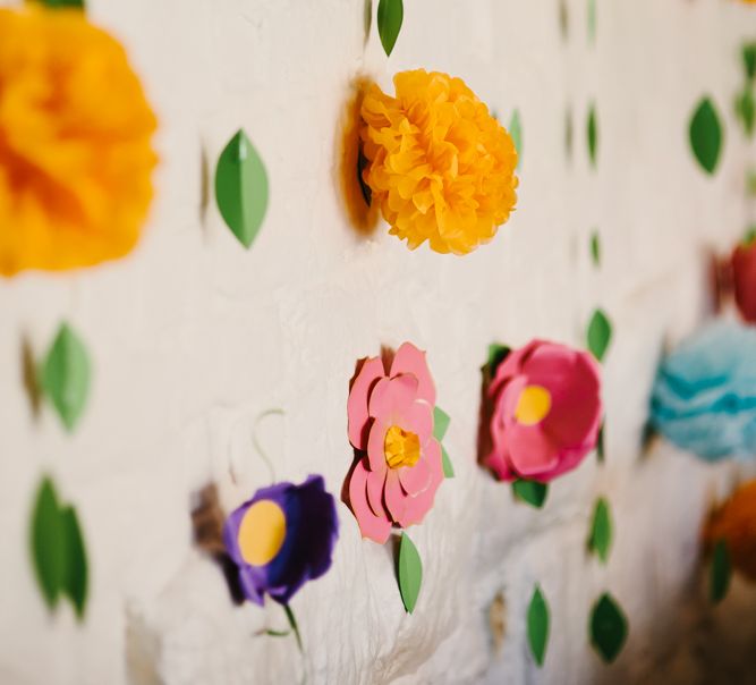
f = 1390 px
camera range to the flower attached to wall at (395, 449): 1.34m
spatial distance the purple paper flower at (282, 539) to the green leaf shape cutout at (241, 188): 0.30m
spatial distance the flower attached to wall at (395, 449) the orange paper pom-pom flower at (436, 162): 0.28m
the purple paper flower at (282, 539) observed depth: 1.21m
